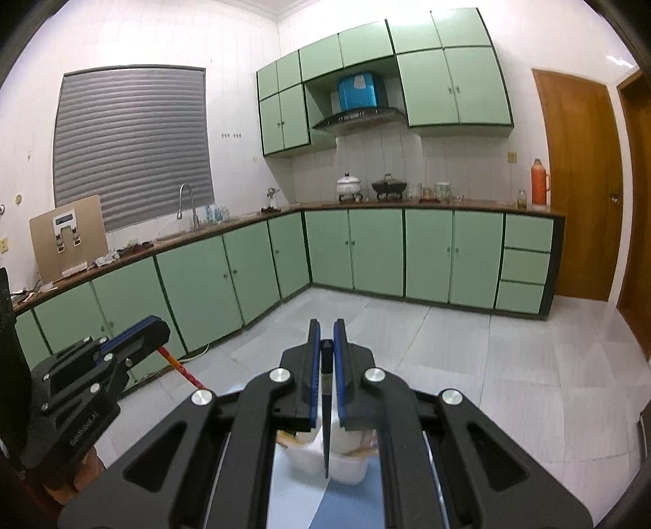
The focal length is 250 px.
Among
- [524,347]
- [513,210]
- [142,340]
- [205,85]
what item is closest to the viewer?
[142,340]

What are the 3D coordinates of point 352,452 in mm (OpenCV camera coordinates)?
(38, 275, 293)

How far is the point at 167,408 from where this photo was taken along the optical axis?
1.00 metres

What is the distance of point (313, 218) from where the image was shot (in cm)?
219.6

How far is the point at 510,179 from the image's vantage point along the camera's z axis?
5.135ft

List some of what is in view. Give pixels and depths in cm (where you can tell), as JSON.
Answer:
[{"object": "holder", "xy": [345, 464], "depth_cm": 27.7}, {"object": "black chopstick", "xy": [325, 407]}]

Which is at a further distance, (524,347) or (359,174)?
(359,174)

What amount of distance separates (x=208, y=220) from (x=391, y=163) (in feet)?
5.71

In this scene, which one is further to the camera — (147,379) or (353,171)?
(353,171)

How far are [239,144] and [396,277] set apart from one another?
1944mm

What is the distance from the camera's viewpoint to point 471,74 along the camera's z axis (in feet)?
3.65

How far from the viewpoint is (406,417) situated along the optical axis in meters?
0.06

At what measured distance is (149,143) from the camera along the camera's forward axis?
143.3cm

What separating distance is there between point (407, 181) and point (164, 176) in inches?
83.16

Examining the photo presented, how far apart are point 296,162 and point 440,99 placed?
1823 mm

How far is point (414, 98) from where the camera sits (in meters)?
1.43

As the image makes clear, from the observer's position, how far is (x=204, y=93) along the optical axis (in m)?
1.72

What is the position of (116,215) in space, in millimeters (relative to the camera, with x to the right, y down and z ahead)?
(-1562, -379, 1327)
